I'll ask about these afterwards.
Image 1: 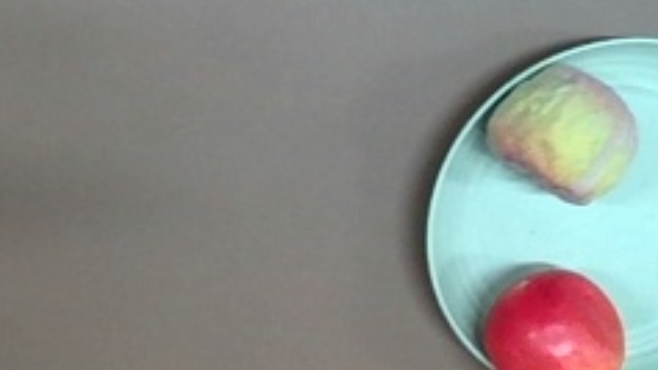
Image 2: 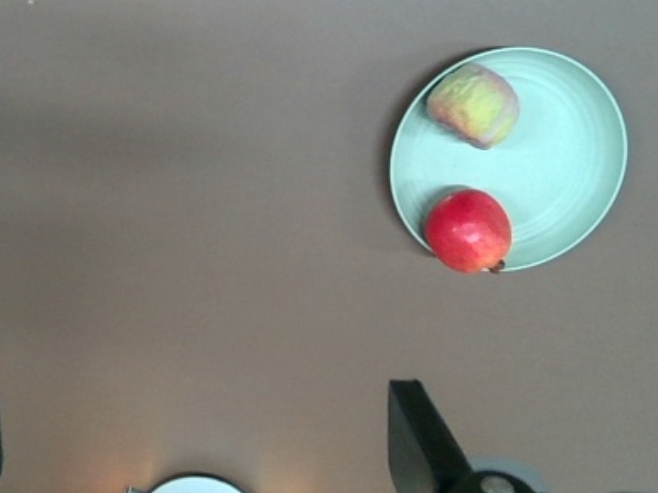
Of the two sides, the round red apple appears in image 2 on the right.
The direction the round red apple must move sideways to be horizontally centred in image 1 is left.
